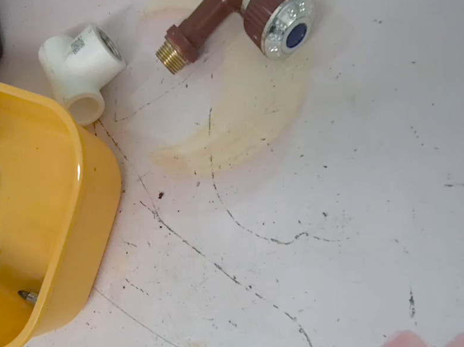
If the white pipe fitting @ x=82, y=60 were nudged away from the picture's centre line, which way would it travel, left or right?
left
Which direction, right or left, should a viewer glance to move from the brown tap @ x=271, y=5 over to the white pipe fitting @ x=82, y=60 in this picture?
left
